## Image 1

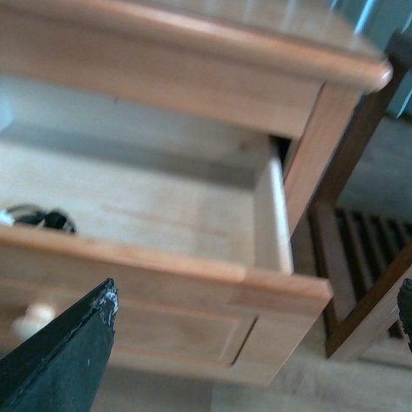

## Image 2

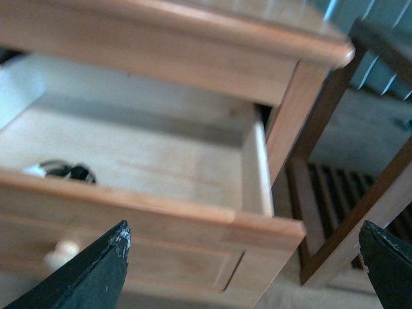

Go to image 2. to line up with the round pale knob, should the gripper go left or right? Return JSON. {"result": "left"}
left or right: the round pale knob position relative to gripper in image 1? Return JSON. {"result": "left"}
